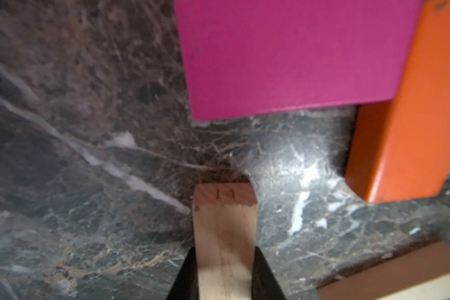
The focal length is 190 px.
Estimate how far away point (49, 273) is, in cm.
10.2
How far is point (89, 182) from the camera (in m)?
0.080
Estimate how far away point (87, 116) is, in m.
0.068
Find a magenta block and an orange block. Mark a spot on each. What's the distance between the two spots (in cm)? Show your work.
Magenta block: at (280, 50), depth ≈ 4.8 cm
Orange block: at (411, 131), depth ≈ 5.9 cm
Gap in the image plane ≈ 4.9 cm
Depth gap = 5.9 - 4.8 = 1.1 cm
Total distance = √(gap in the image plane² + depth gap²) = √(4.9² + 1.1²) = 5.0 cm
